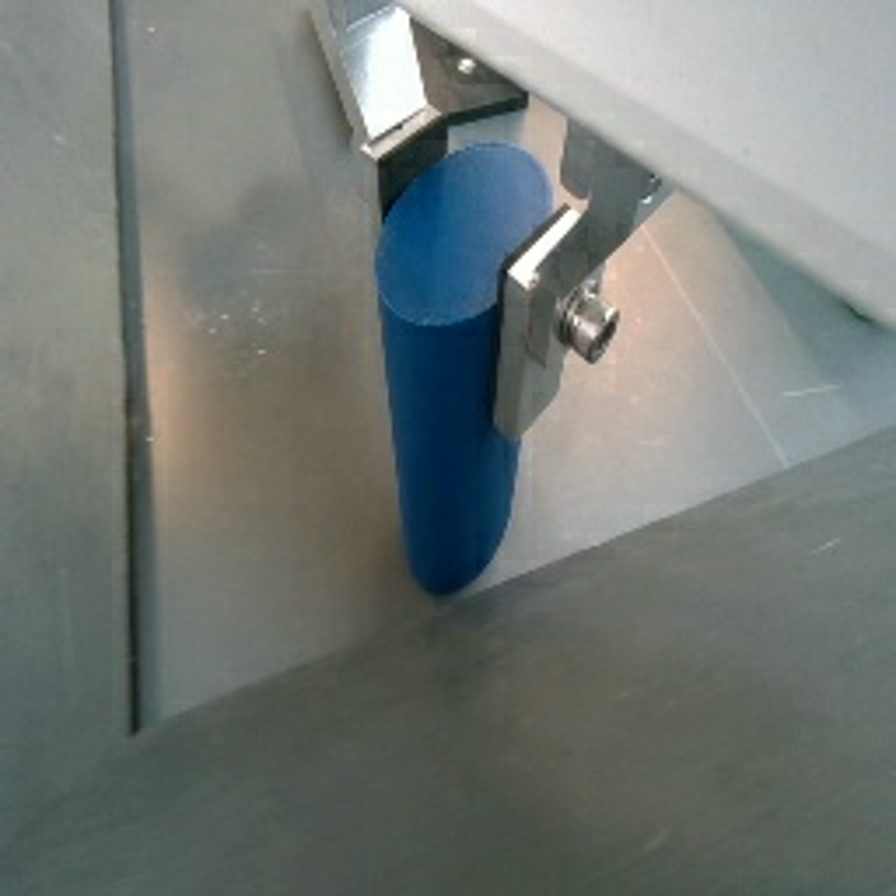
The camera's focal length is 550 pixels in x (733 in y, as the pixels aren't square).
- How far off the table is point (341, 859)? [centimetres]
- 6.7 cm
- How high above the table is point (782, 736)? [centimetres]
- 8.0 cm
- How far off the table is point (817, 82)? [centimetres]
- 15.3 cm
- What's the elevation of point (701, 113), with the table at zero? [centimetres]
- 14.6 cm
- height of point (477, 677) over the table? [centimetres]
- 4.0 cm
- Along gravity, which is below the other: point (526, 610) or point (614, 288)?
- Point (614, 288)
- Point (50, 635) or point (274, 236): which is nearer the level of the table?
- Point (274, 236)
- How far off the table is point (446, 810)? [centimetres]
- 6.7 cm
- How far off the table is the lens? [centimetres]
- 18.5 cm
